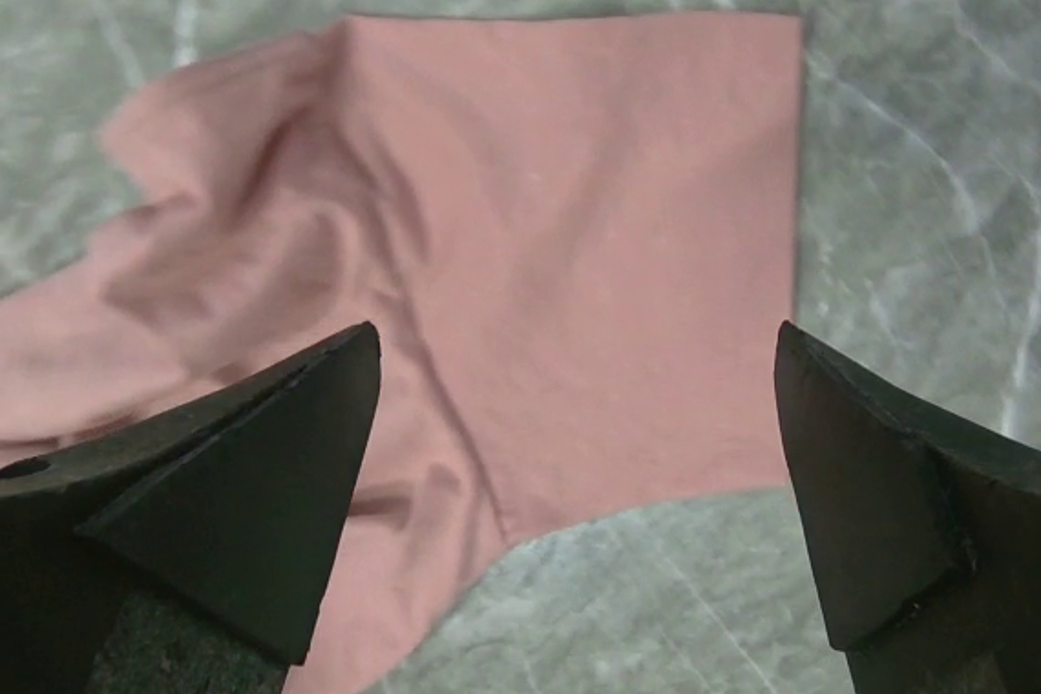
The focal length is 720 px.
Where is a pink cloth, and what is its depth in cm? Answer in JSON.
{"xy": [550, 203], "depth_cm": 26.3}
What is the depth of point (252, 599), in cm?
9.6
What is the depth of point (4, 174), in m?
0.329
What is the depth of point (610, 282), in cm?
26.4
